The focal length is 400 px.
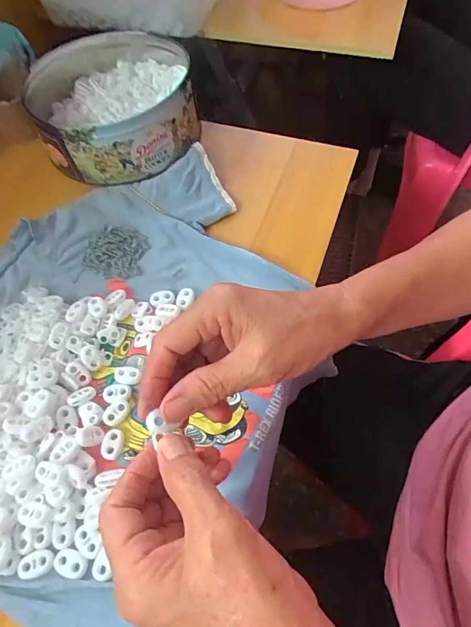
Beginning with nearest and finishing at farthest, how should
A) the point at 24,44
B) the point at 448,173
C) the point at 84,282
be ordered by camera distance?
the point at 84,282 < the point at 24,44 < the point at 448,173

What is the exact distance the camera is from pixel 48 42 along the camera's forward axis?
2.238 ft

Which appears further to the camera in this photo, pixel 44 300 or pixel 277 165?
pixel 277 165

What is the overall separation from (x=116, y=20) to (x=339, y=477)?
0.75 m

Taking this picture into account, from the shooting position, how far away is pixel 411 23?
0.70 m

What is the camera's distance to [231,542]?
17.6 cm

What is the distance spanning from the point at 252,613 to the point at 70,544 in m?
0.16

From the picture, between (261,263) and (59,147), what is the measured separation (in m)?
0.25

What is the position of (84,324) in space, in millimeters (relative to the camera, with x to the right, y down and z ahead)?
(-131, 10, 348)

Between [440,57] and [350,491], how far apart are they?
0.72 metres

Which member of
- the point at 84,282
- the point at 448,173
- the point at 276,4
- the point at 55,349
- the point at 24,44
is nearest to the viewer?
the point at 55,349

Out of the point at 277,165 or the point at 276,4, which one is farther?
the point at 276,4

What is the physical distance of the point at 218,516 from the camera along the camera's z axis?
0.607 ft

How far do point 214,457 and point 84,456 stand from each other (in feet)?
0.38

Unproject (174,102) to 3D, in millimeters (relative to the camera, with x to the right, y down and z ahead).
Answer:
(-64, -224, 424)

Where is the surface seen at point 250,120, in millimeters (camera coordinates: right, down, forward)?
(36, -465, 966)

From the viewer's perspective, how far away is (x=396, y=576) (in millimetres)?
345

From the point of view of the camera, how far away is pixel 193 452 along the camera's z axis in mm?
224

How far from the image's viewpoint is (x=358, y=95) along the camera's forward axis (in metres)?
0.77

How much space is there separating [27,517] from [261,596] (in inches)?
7.30

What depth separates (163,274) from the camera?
0.39 m

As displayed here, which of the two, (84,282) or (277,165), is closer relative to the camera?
(84,282)

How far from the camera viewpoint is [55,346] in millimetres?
338
